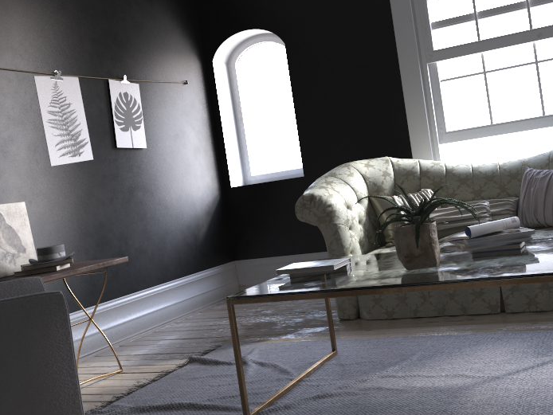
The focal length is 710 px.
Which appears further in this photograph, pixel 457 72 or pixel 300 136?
pixel 300 136

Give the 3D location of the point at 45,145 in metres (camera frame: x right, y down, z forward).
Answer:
(-1.67, -0.45, 5.14)

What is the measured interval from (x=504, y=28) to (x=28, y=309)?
16.3ft

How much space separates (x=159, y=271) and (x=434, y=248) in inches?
140

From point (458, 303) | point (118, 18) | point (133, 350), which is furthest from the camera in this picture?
point (118, 18)

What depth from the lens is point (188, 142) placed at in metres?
6.82

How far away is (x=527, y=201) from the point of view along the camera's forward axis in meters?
5.08

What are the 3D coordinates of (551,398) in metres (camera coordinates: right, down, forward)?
(1.11, 0.77, 2.84)

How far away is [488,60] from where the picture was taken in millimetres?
6010

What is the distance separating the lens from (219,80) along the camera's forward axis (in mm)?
7307

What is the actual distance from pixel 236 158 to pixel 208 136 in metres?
0.43

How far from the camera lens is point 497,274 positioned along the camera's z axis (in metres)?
2.64

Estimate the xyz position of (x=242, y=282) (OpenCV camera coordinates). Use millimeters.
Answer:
(-346, 766, 7260)

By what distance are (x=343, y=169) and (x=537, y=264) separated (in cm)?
293

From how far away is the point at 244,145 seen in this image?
749 cm

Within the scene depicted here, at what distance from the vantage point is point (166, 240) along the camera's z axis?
6.32m

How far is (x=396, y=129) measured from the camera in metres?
6.45

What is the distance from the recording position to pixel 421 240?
306 centimetres

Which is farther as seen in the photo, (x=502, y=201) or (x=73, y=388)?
(x=502, y=201)

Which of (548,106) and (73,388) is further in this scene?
(548,106)

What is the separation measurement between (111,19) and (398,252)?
3.89 meters

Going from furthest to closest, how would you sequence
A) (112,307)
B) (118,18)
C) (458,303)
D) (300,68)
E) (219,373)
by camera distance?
(300,68)
(118,18)
(112,307)
(458,303)
(219,373)

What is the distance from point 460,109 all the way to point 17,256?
12.6ft
